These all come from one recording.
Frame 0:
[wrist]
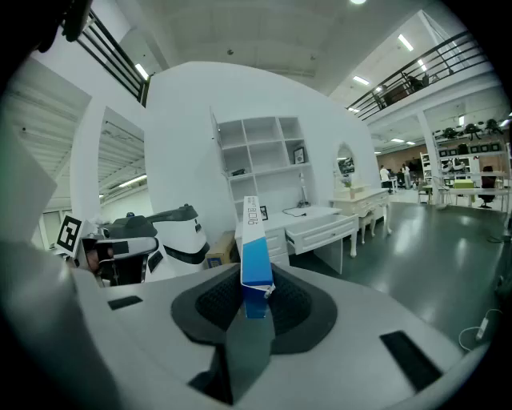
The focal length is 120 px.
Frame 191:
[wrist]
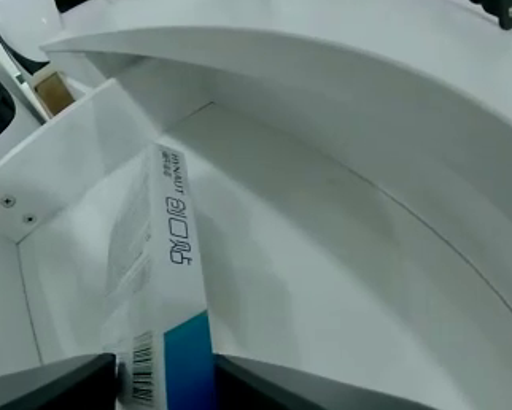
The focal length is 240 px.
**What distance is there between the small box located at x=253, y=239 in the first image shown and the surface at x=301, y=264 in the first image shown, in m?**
1.69 m.

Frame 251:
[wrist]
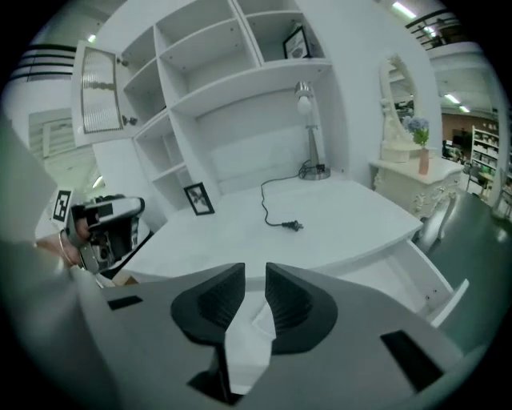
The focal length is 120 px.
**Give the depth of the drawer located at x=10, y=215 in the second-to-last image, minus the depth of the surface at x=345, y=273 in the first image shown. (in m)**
-0.91 m.

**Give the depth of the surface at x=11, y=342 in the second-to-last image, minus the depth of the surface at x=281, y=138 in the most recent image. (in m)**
-0.53 m.

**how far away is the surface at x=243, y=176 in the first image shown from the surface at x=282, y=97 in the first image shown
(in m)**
1.39 m.

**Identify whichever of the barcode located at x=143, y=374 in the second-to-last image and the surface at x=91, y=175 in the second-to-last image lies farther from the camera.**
The surface at x=91, y=175 in the second-to-last image.

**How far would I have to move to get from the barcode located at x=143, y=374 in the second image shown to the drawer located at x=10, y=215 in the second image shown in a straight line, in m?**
0.22 m.

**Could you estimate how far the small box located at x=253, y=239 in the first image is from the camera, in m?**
0.11 m.

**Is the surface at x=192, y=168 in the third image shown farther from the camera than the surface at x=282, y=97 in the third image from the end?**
No.

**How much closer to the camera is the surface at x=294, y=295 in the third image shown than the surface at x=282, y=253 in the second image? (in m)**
0.09 m.

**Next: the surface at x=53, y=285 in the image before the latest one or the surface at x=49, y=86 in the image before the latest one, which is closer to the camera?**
The surface at x=53, y=285 in the image before the latest one.

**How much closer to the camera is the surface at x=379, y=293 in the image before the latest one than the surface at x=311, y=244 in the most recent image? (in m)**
0.10 m.

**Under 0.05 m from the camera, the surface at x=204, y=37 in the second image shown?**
No.

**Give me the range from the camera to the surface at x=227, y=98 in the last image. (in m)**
0.47 m.

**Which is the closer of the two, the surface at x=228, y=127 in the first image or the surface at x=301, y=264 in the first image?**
The surface at x=228, y=127 in the first image.

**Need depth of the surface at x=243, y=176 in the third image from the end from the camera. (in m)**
1.22 m.

